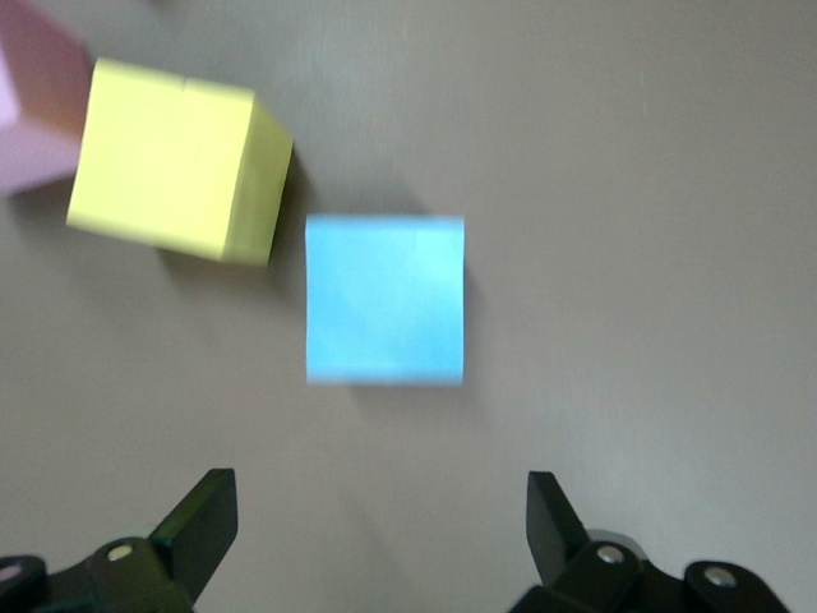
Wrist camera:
The remaining forward travel before the fingers are even with the light blue block at x=384, y=275 is 0.03 meters.
The remaining forward travel before the fingers are even with the pink block at x=44, y=63 is 0.06 meters.
The remaining forward travel before the fingers are even with the yellow block at x=185, y=158 is 0.03 meters.
To be in line with the yellow block at x=185, y=158, the fingertips should slide 0.08 meters to the left.
You point straight at the pink block at x=44, y=63 after moving 0.15 meters to the left and 0.16 meters up.
